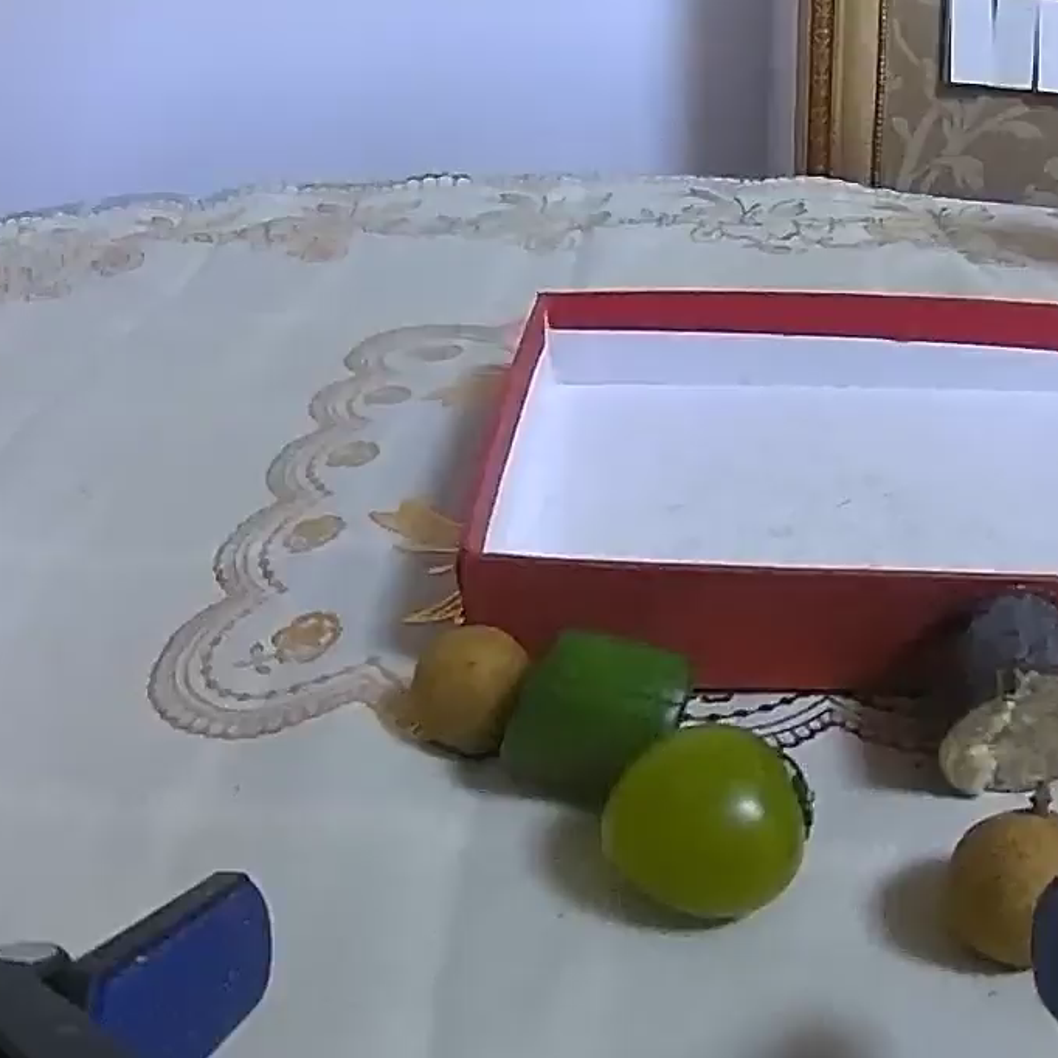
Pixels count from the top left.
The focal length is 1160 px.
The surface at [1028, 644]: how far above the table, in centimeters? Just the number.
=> 3.1
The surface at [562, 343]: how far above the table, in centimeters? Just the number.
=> 1.7
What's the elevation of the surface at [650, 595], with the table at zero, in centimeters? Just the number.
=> 2.6
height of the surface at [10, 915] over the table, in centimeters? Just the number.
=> 0.0
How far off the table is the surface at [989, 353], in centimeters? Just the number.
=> 1.8
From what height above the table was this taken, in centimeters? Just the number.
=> 15.7
